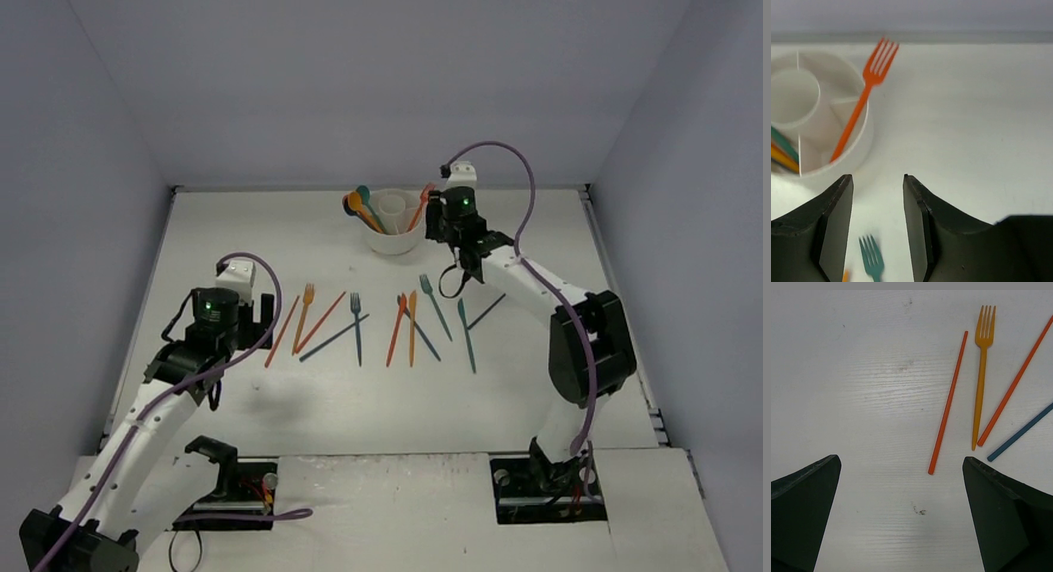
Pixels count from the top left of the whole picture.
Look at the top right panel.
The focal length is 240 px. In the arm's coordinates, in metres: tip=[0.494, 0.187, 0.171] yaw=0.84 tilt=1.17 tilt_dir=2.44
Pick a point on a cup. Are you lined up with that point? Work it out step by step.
Cup: pixel (857, 150)
Spot straight below the gripper: (888, 203)
Offset right in the picture ≈ -0.029 m
Offset up in the picture ≈ 0.048 m
Picture right, in the arm's axes = (cos(yaw), sin(yaw)) = (cos(0.84), sin(0.84)) = (0.667, 0.745)
Picture up, in the arm's axes = (-sin(yaw), cos(yaw)) = (-0.745, 0.667)
Move = offset right * picture right + offset up * picture up = -0.029 * (0.667, 0.745) + 0.048 * (-0.745, 0.667) = (-0.055, 0.010) m
Goal = tip + move = (0.494, 0.187) + (-0.055, 0.010) = (0.439, 0.197) m
Distance to move = sqrt((-0.055)^2 + 0.010^2) = 0.056 m
Lined up (within 0.02 m)? 0.056 >= 0.02, so no
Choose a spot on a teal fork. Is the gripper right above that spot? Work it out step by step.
Teal fork: pixel (874, 260)
Spot straight below the gripper: (888, 203)
Offset right in the picture ≈ -0.018 m
Offset up in the picture ≈ -0.067 m
Picture right, in the arm's axes = (cos(yaw), sin(yaw)) = (cos(0.84), sin(0.84)) = (0.667, 0.745)
Picture up, in the arm's axes = (-sin(yaw), cos(yaw)) = (-0.745, 0.667)
Move = offset right * picture right + offset up * picture up = -0.018 * (0.667, 0.745) + (-0.067) * (-0.745, 0.667) = (0.038, -0.058) m
Goal = tip + move = (0.494, 0.187) + (0.038, -0.058) = (0.532, 0.129) m
Distance to move = sqrt(0.038^2 + (-0.058)^2) = 0.069 m
Lined up (within 0.02 m)? 0.069 >= 0.02, so no
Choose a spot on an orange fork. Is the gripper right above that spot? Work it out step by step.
Orange fork: pixel (866, 92)
Spot straight below the gripper: (888, 203)
Offset right in the picture ≈ -0.016 m
Offset up in the picture ≈ 0.099 m
Picture right, in the arm's axes = (cos(yaw), sin(yaw)) = (cos(0.84), sin(0.84)) = (0.667, 0.745)
Picture up, in the arm's axes = (-sin(yaw), cos(yaw)) = (-0.745, 0.667)
Move = offset right * picture right + offset up * picture up = -0.016 * (0.667, 0.745) + 0.099 * (-0.745, 0.667) = (-0.084, 0.054) m
Goal = tip + move = (0.494, 0.187) + (-0.084, 0.054) = (0.410, 0.241) m
Distance to move = sqrt((-0.084)^2 + 0.054^2) = 0.100 m
Lined up (within 0.02 m)? 0.100 >= 0.02, so no
